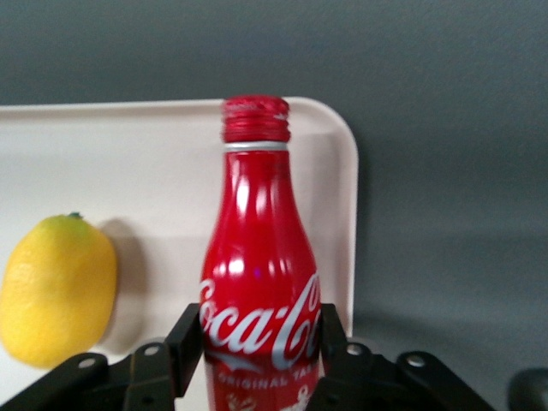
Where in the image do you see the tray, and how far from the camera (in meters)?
[128,145], 0.212 meters

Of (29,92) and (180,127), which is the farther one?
(29,92)

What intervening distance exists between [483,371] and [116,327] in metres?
0.215

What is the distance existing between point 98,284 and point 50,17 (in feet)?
0.620

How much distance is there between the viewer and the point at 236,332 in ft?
0.391

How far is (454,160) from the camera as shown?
178 millimetres

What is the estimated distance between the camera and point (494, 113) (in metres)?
0.175

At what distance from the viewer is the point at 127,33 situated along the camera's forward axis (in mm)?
215

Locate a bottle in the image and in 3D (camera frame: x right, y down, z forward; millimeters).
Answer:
(260, 248), at (-6, 15, 119)

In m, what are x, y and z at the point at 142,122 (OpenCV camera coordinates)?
(-0.087, -0.054, 0.210)

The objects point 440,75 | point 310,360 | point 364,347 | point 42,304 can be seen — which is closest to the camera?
point 364,347

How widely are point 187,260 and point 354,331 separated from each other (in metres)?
0.106

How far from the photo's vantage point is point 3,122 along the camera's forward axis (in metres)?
0.228

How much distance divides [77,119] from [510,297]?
281mm

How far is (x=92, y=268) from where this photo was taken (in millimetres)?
174

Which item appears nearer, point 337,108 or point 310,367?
point 310,367

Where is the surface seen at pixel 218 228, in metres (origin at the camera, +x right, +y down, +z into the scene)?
(-0.023, 0.009, 0.128)

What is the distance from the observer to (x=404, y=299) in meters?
0.180

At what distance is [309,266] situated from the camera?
128mm
